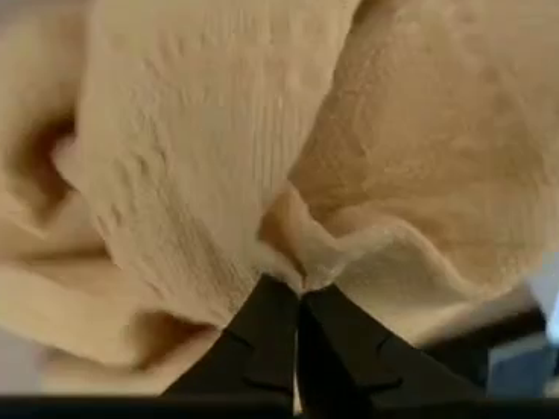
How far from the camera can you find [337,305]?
0.085 meters

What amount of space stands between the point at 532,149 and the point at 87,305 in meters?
0.171

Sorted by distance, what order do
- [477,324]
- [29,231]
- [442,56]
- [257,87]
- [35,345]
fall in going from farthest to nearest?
[477,324] → [35,345] → [29,231] → [442,56] → [257,87]

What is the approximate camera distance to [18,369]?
0.260 metres

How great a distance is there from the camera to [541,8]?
132mm

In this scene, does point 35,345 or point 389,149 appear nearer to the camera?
point 389,149

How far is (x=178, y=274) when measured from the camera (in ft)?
0.417

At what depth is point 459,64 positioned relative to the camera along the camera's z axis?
0.138 meters

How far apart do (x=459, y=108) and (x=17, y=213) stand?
0.486ft

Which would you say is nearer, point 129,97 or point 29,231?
point 129,97

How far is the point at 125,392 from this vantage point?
23.3 centimetres

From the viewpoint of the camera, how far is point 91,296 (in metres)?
0.200

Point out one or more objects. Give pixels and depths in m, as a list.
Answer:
- yellow cloth [266,134]: 0.115 m

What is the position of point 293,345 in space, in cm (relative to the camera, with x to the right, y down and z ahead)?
(0.2, 1.9, 7.1)

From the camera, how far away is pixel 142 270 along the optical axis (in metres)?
0.129

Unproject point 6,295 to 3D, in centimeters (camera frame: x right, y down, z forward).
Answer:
(-10.9, 3.4, 19.2)

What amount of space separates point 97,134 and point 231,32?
0.136 ft

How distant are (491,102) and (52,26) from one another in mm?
128
